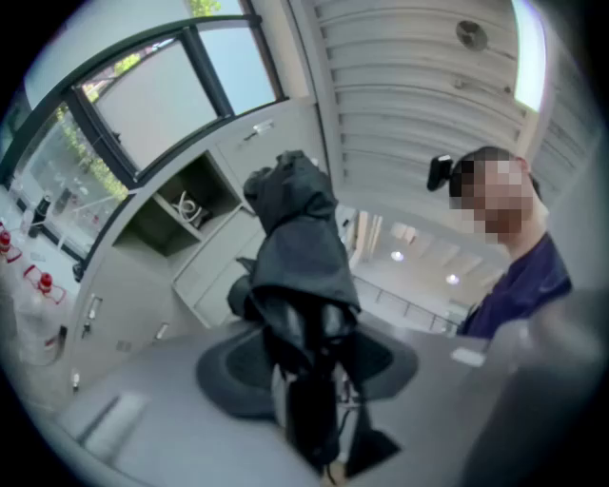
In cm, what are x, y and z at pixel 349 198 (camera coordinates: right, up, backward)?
(59.0, 60.8, -185.3)

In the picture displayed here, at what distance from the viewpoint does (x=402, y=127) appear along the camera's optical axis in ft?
3.229

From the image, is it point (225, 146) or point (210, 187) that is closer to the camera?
point (225, 146)

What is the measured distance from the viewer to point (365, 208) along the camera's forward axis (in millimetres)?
1830

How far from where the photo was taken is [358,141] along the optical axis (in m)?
1.379

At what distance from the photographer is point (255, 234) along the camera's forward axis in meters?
0.489

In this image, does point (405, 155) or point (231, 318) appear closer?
point (231, 318)

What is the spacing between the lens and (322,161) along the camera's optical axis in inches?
61.82

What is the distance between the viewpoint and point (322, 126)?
1308 mm

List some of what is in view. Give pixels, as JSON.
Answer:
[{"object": "black umbrella", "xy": [300, 238]}, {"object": "open locker", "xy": [156, 224]}]

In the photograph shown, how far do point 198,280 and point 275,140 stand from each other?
0.619 meters

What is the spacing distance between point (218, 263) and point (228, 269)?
43 millimetres

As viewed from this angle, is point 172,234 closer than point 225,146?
No

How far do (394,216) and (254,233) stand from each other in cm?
174.5

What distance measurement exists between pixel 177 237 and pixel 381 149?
6.257ft

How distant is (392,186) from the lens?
156.2cm

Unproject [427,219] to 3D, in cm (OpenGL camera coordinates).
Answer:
(137.4, 27.0, -133.0)

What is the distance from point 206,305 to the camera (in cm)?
38.0
